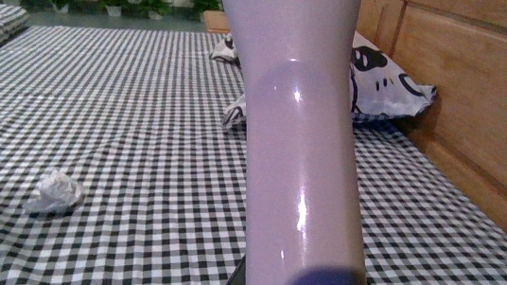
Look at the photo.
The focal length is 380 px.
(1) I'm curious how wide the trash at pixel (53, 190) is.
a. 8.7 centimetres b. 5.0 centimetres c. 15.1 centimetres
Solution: b
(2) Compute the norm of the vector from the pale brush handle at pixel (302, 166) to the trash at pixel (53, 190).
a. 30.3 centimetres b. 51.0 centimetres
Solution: b
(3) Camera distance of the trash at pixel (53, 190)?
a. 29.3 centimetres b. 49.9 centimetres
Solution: b
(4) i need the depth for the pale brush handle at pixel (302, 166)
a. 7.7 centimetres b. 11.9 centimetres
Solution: a
